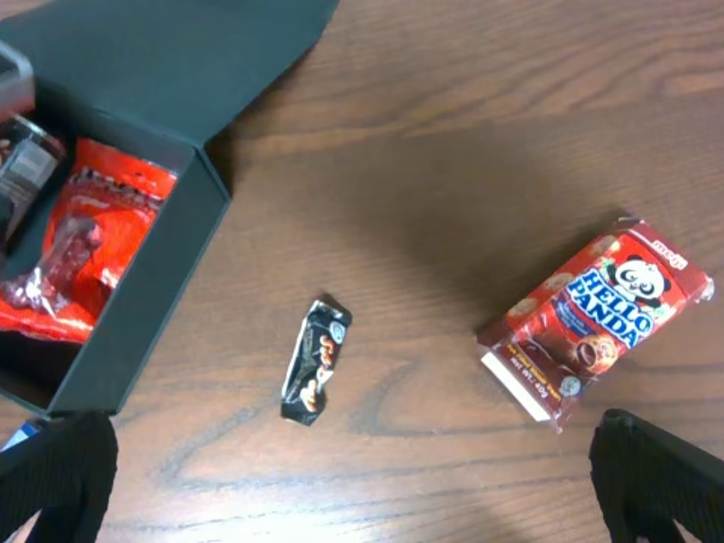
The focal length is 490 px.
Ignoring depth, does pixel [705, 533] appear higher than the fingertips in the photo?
No.
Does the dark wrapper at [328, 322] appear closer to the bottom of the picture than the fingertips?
No.
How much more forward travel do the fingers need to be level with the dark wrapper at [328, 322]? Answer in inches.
The remaining forward travel before the fingers are even with the dark wrapper at [328, 322] is 8.8 inches.
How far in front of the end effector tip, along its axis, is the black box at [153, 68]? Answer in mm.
Looking down the gripper's axis, the fingertips are behind the black box at [153, 68] by 292 millimetres.
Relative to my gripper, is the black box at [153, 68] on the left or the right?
The lateral correction needed for the black box at [153, 68] is to the left.
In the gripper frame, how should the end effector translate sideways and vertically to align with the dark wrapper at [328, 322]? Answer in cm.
To center the dark wrapper at [328, 322] on the tool axis, the gripper moves 1.8 centimetres left and 10.3 centimetres down.
